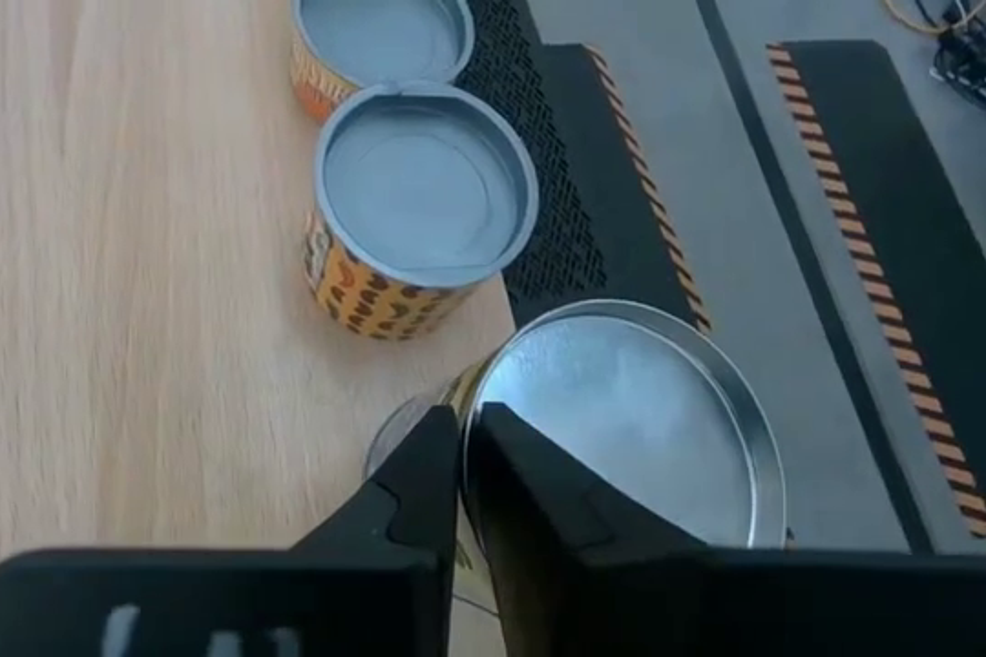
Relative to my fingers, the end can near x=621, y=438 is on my right.
